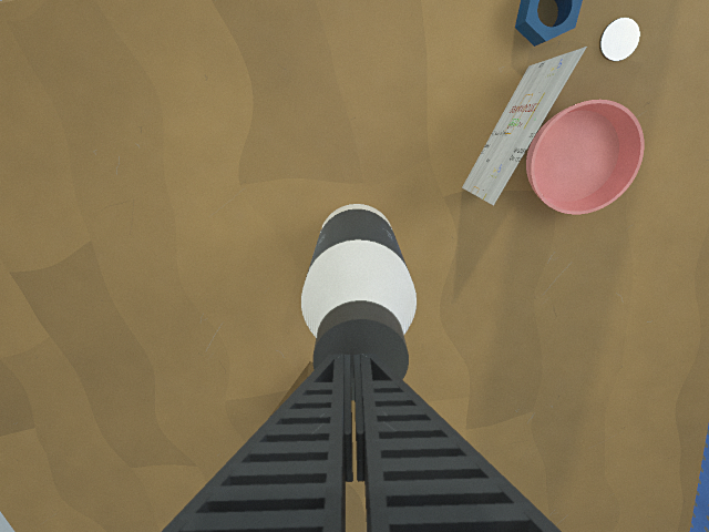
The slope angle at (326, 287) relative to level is 68°.
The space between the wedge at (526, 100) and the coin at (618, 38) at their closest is 2.8 cm.
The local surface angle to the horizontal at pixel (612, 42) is 0°.
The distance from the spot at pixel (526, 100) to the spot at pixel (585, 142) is 5.5 cm.
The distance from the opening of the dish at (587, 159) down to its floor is 1.3 cm.
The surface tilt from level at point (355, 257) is 68°.
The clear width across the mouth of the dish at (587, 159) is 5.8 cm.
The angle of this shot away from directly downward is 20°.
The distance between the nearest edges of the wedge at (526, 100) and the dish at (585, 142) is 0.8 cm.
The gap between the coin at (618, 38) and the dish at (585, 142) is 2.4 cm.
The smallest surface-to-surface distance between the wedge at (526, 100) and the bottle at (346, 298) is 4.9 cm.
